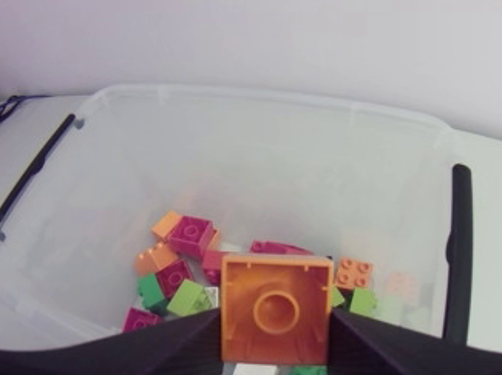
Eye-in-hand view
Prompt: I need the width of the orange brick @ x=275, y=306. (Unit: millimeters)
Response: About 33 mm.

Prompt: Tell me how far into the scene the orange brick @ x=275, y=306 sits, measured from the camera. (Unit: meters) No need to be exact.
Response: About 0.10 m.

